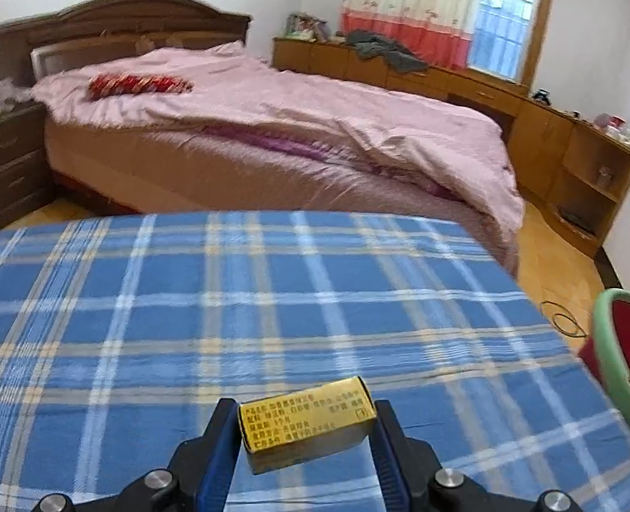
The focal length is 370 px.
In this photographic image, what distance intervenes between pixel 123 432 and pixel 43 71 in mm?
2036

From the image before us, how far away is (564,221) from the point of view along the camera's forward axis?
2.148 metres

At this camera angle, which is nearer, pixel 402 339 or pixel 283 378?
pixel 283 378

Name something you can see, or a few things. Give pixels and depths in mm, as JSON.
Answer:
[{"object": "yellow box", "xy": [307, 421], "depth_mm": 98}]

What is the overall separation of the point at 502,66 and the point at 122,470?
12.602 ft

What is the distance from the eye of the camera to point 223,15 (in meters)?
2.408

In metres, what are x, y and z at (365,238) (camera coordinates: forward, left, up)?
(0.370, -0.050, 0.018)

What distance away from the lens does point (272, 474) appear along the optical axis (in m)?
0.156

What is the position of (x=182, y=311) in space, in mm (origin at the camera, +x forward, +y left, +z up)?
(245, 92, -37)

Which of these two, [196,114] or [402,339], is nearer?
[402,339]

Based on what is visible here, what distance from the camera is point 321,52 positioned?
3.075 metres

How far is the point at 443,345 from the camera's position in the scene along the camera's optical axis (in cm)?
25.3

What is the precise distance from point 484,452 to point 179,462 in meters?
0.182

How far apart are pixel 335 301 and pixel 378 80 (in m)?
3.148

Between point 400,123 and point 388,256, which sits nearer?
point 388,256

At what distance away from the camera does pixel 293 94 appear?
4.864ft

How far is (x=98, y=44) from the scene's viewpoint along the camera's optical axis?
5.225 feet

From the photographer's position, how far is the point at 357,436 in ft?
0.346
